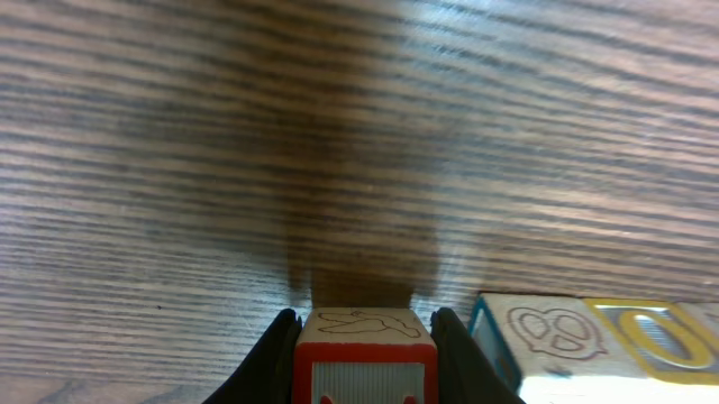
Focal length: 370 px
the spot at pixel [560, 158] camera range (centimeters):
8.9
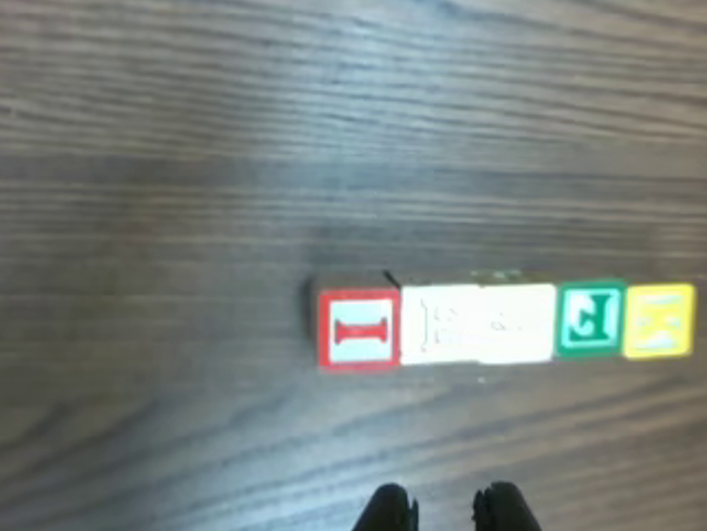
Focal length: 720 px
the spot at pixel [404, 150] camera range (centimeters):
27.9
